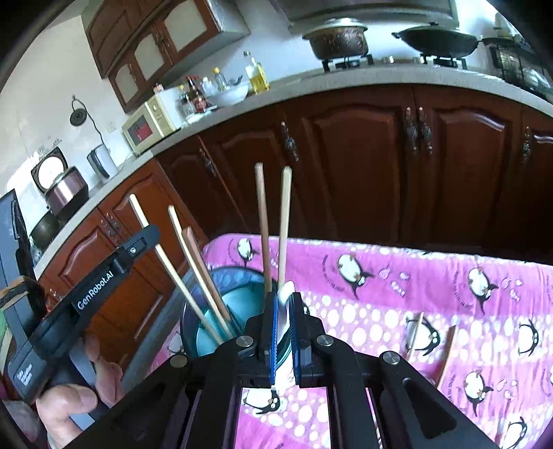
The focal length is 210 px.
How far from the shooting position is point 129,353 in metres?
0.871

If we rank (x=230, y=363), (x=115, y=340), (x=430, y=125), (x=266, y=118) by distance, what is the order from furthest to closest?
(x=115, y=340) → (x=266, y=118) → (x=430, y=125) → (x=230, y=363)

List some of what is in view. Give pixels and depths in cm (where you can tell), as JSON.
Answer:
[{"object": "white utensil", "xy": [285, 307]}, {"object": "teal cup", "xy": [244, 302], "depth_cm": 24.0}, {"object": "pink penguin cloth", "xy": [397, 294], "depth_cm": 25.0}]

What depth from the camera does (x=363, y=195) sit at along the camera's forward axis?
0.706 meters

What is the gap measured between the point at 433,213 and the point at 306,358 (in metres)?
0.784

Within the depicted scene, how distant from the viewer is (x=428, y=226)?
0.658 metres

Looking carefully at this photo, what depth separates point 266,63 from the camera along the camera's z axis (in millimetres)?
870

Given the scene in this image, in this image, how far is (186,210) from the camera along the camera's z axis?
119.5cm

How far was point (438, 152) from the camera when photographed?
46.0 cm

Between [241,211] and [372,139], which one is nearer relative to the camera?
[372,139]

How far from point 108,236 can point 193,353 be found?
95.4 centimetres

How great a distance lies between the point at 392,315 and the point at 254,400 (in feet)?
0.718

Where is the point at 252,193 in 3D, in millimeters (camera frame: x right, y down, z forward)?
(-113, -230, 914)

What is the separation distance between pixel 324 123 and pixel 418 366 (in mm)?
649

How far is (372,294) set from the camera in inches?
10.55

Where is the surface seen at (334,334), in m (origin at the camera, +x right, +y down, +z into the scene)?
(0.075, 0.121, 0.266)

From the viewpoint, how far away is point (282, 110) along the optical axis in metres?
0.580

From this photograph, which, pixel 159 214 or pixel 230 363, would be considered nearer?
pixel 230 363
